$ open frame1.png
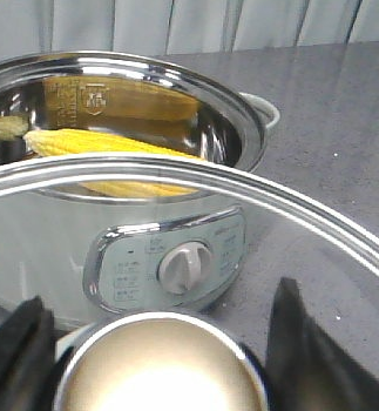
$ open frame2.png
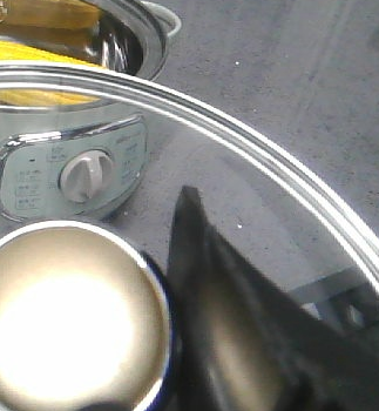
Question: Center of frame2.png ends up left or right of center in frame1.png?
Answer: right

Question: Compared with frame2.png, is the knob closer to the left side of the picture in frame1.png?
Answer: no

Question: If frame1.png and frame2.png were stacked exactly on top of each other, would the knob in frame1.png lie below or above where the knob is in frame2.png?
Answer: below

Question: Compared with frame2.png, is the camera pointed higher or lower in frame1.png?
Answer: higher

